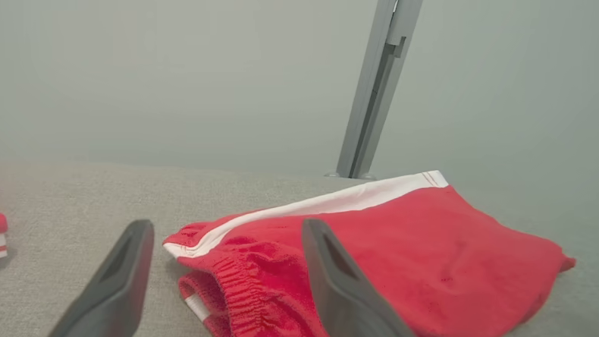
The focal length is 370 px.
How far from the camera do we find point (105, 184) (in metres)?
0.352

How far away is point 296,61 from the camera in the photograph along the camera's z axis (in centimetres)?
65.6

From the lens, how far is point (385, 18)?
0.654 metres

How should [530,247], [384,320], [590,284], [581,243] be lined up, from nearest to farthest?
[384,320], [530,247], [590,284], [581,243]

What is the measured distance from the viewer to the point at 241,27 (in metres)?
0.614

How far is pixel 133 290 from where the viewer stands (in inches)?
3.00

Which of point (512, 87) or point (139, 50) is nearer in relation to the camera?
point (139, 50)

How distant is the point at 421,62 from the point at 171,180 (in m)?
0.507

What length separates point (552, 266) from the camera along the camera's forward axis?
0.848 ft

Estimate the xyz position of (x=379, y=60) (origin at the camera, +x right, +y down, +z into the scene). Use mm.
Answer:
(136, -186, 685)

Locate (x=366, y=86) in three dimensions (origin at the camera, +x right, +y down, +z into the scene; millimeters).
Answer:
(117, -144, 702)

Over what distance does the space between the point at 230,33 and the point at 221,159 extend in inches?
9.17

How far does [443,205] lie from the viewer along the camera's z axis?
35.7 centimetres

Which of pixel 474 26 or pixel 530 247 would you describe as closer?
pixel 530 247

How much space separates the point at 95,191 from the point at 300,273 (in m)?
0.234

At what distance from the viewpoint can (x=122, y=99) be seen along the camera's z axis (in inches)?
24.75

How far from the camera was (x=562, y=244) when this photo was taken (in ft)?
1.280

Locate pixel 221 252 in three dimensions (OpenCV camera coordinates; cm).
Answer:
(-4.5, 4.9, 21.4)

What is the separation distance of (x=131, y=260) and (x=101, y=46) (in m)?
0.622

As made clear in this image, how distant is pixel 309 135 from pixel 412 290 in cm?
50.9

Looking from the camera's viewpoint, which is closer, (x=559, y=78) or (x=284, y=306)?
(x=284, y=306)

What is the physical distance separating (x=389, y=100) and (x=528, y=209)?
1.057 ft

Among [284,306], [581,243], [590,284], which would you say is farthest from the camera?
[581,243]
